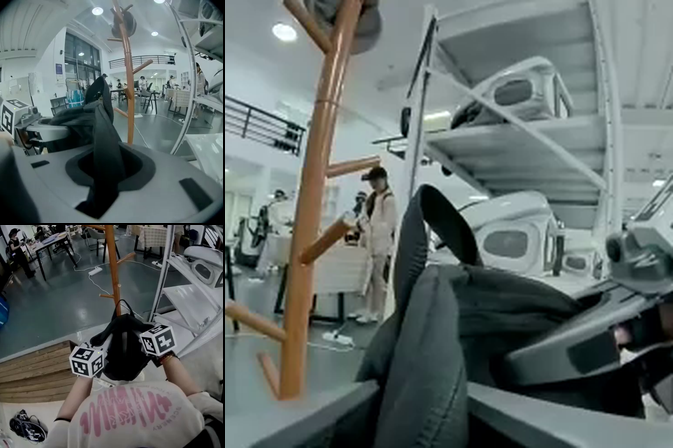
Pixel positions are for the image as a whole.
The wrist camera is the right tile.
Query: distance camera the bag near (422, 390)
I need it in inches. Just the number.
Result: 3.3
Query: distance camera the point at (550, 24)
I need it in inches. Just the number.
Result: 31.9
Query: distance camera the point at (267, 64)
I need it in inches. Just the number.
Result: 183.4
